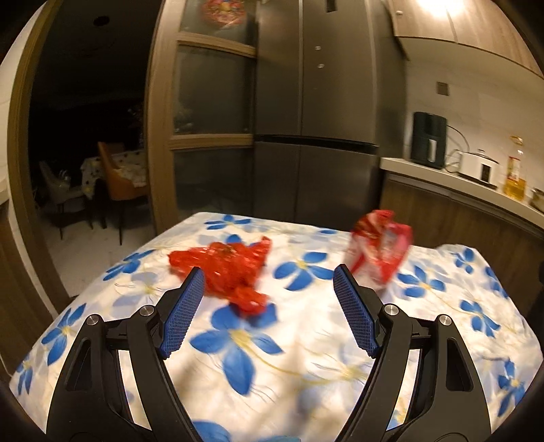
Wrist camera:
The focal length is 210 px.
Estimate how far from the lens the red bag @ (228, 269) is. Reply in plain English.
Its depth is about 22.2 cm.
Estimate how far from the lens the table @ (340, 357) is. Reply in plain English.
Its depth is about 16.2 cm.
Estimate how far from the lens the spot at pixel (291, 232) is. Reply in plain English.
Its depth is about 43.9 cm.
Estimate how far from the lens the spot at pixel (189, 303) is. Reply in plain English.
Its depth is about 8.9 cm.
